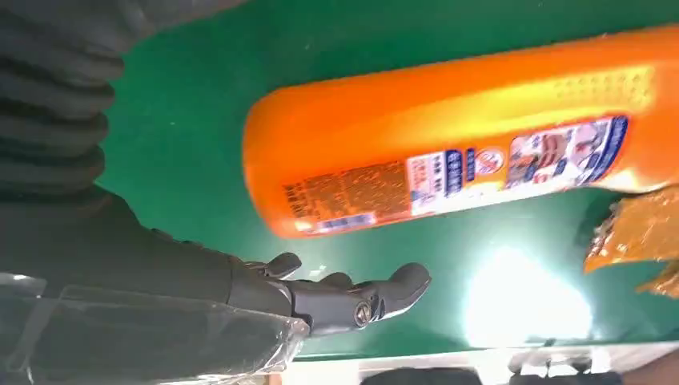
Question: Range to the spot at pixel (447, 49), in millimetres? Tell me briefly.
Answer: Approximately 169 millimetres.

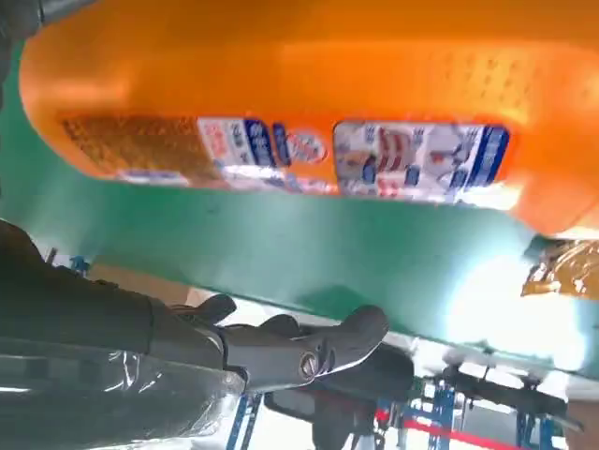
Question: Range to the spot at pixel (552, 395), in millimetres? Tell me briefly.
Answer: Approximately 757 millimetres.

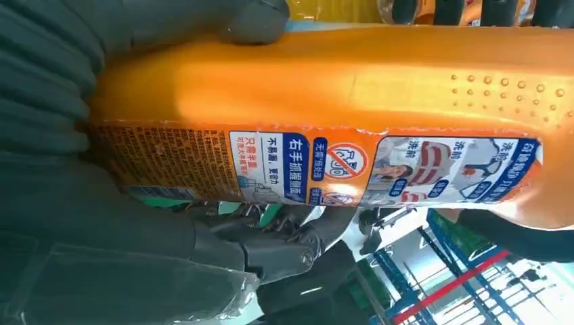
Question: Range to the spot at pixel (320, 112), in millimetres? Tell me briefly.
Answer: Approximately 92 millimetres.

